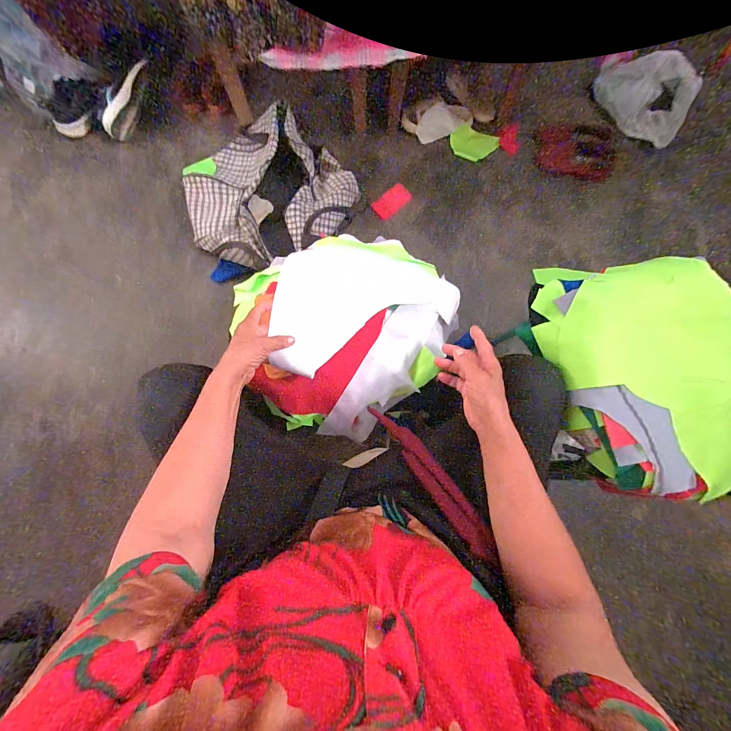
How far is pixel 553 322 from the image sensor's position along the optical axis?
0.509m

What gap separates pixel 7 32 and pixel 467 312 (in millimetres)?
1590

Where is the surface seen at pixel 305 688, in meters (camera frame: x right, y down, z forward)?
(-0.034, 0.184, 0.189)

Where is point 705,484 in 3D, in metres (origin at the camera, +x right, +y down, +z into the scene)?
(0.459, 0.160, 0.446)

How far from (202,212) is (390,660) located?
1.101m

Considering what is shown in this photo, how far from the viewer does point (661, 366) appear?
1.474 ft

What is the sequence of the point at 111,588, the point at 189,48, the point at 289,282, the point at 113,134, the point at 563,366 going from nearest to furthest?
the point at 111,588
the point at 563,366
the point at 289,282
the point at 189,48
the point at 113,134

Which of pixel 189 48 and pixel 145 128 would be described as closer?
pixel 189 48

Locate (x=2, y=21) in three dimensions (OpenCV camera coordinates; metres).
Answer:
(-1.039, -0.985, 0.944)

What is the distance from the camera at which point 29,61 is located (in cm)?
97.2

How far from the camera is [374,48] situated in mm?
852

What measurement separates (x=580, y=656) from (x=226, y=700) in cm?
30.3

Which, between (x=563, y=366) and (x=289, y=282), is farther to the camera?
(x=289, y=282)

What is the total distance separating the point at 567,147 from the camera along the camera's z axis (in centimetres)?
104.6

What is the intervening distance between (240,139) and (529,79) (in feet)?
3.020

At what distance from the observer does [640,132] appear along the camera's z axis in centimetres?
114.4

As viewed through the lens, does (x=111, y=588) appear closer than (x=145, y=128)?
Yes

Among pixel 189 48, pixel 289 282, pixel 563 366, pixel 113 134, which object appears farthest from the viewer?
pixel 113 134

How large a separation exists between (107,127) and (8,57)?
310 millimetres

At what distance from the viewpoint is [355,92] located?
993 mm

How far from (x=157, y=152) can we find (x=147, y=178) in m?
0.094

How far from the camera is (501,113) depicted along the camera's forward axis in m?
1.077

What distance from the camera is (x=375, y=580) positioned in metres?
0.285
